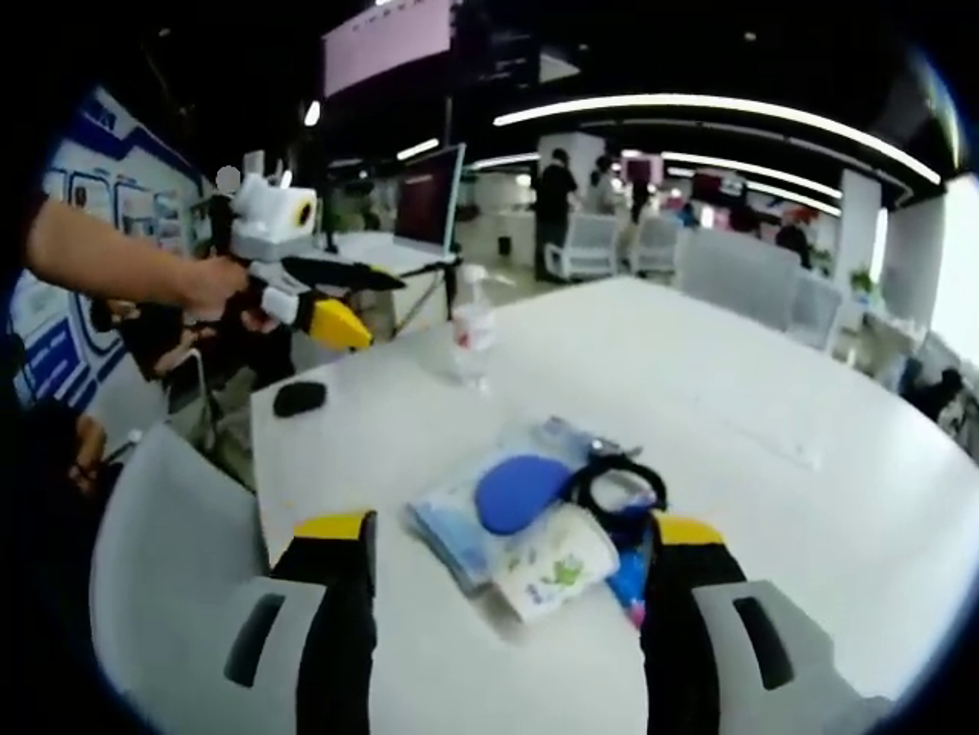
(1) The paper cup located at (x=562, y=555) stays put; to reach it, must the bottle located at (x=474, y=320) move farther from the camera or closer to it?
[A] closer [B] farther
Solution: A
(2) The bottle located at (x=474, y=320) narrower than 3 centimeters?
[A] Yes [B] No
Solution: B
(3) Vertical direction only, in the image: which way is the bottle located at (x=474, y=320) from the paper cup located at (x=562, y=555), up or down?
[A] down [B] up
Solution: B
